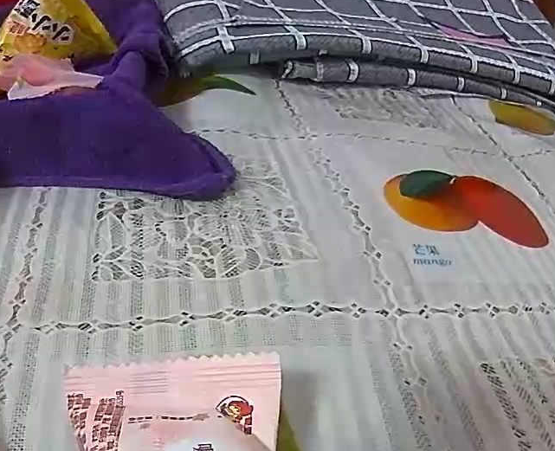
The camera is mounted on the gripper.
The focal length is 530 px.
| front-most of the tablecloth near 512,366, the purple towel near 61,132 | The tablecloth. |
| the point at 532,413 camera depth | 14 centimeters. |
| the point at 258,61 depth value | 31 centimeters. |
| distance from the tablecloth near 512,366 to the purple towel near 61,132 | 19 centimeters. |
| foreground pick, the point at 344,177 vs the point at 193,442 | The point at 193,442. |
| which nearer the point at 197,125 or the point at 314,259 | The point at 314,259. |
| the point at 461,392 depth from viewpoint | 15 centimeters. |
